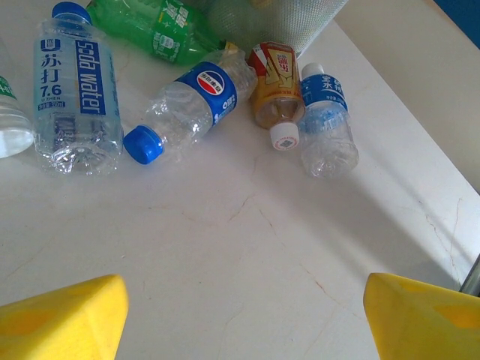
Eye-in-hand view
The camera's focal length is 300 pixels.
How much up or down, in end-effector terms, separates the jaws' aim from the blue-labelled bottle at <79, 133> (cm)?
Up: 1.5 cm
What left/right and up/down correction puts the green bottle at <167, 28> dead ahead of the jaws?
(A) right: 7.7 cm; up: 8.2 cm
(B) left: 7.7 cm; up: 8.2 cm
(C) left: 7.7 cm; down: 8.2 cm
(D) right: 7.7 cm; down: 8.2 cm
B
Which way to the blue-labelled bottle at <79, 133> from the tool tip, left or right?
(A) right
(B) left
B
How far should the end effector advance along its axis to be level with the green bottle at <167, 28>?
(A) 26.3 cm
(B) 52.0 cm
A
